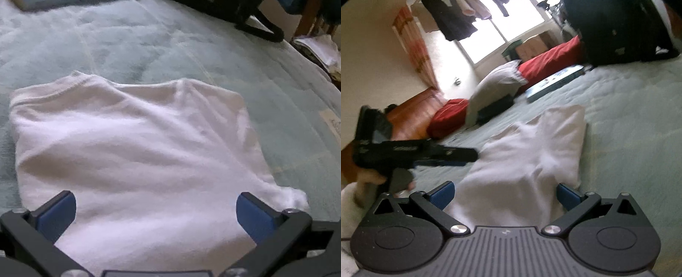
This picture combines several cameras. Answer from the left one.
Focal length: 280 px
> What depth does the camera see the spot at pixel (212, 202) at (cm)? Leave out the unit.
20.4
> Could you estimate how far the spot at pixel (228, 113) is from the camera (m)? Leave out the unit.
0.280
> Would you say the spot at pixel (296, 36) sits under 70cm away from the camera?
no
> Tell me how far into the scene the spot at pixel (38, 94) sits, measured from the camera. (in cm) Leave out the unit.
22.7
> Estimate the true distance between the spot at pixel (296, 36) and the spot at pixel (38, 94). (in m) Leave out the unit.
1.233
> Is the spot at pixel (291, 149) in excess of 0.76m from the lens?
no
